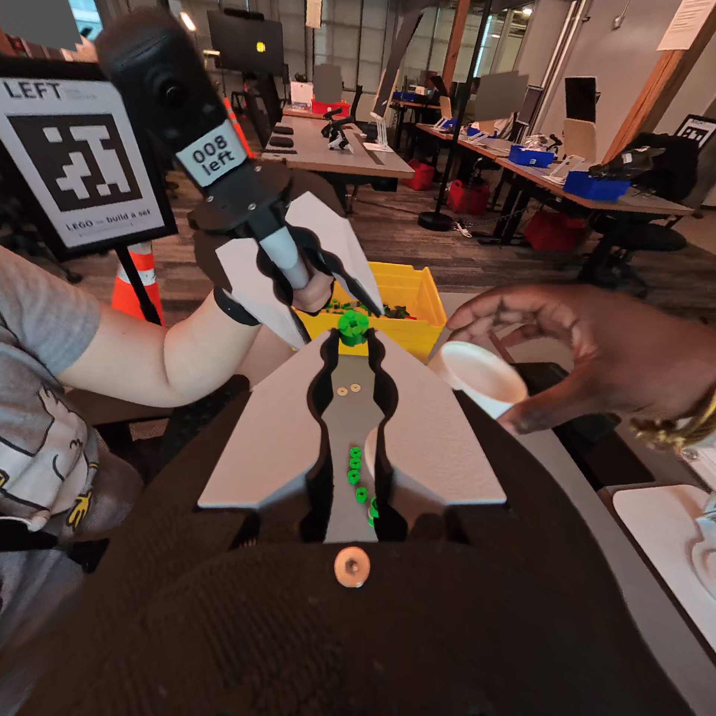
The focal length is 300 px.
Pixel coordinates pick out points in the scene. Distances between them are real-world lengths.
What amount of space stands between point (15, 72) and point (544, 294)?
80.7 cm

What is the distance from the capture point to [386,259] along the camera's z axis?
100.61 inches

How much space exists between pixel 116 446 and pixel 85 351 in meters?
0.373

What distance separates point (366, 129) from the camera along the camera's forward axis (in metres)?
2.141

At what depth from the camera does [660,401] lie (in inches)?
6.75

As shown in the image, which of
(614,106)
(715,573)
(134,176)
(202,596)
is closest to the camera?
(202,596)

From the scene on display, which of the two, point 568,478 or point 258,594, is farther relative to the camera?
point 568,478

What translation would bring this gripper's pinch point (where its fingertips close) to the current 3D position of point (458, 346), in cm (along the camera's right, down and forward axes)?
(8.4, 0.3, 9.5)

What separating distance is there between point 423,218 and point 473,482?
3490 mm

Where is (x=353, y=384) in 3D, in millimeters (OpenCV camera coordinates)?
(-8, 47, 531)

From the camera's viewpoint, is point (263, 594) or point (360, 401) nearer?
point (263, 594)

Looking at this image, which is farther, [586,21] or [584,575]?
[586,21]

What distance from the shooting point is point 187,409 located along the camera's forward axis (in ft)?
1.431

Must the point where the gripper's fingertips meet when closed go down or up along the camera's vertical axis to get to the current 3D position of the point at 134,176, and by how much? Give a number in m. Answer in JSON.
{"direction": "up", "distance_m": 0.373}

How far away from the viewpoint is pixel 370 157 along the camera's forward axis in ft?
5.450

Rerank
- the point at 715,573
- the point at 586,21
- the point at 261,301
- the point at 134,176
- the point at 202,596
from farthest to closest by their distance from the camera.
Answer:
the point at 586,21 → the point at 134,176 → the point at 715,573 → the point at 261,301 → the point at 202,596

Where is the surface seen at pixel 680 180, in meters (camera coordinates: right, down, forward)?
(2.421, -1.333, 2.253)

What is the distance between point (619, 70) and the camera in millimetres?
4471

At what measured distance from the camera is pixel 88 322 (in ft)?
1.096

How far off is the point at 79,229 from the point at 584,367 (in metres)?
0.875

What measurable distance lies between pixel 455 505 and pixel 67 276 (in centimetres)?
255.8

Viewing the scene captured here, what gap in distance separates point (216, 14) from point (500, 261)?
5.874 meters

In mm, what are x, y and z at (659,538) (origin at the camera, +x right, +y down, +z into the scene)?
(386, 231, 385)

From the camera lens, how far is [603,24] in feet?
15.237

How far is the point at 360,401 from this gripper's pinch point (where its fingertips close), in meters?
0.362

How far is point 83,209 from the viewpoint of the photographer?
0.607m

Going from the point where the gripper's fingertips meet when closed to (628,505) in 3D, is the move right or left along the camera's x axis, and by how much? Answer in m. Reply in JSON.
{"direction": "right", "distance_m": 0.375}
